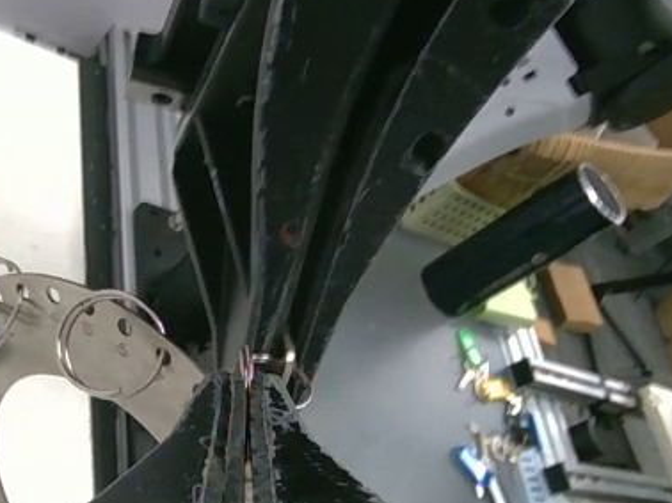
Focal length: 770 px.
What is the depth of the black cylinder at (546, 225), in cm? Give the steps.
True size: about 22.1 cm
Opposite edges: (427, 295), (614, 186)
Size in the image = sqrt((614 - 427)^2 + (295 - 186)^2) = 216 px
Distance from the camera = focal length * true size / size in the image = 770 * 22.1 / 216 = 78.8 cm
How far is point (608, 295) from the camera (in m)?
3.611
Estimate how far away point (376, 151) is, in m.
0.165
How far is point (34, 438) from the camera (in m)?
0.484
